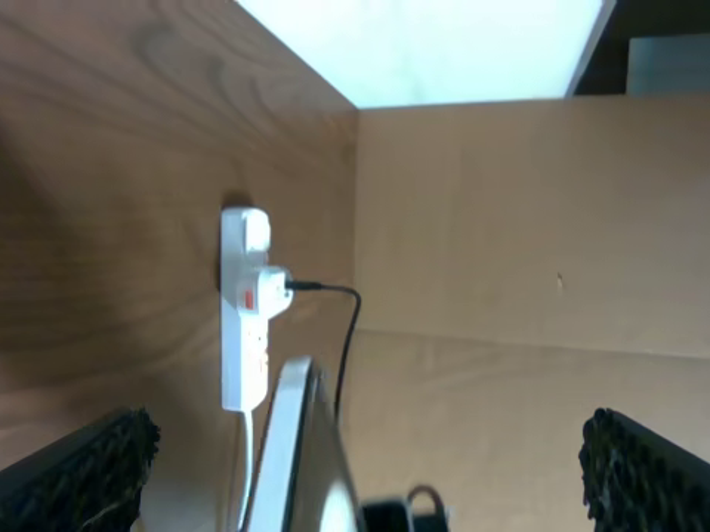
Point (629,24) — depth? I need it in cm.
69.5
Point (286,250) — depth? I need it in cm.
62.6
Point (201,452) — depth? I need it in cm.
46.9
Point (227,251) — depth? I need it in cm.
47.9
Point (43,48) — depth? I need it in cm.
29.4
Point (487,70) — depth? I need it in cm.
66.4
